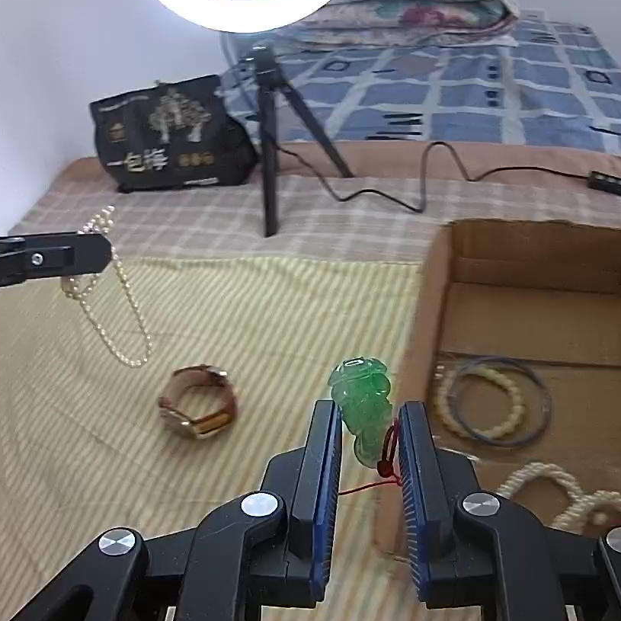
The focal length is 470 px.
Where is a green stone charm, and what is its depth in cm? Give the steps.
Position in the image: (360, 384)
Edge pixels: (352, 359), (380, 458)
Apparent size = √((380 - 352)² + (458 - 359)²) = 103 px
Physical size ≈ 3.1 cm
Distance = focal length × physical size / apparent size = 470 × 3.1 / 103 = 14.1 cm
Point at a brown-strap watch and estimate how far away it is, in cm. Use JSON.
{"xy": [190, 377], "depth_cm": 34.2}
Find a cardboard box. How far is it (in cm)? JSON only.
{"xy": [575, 301], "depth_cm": 35.5}
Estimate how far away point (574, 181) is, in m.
0.50
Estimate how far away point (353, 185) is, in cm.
54.1
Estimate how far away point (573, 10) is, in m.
1.25
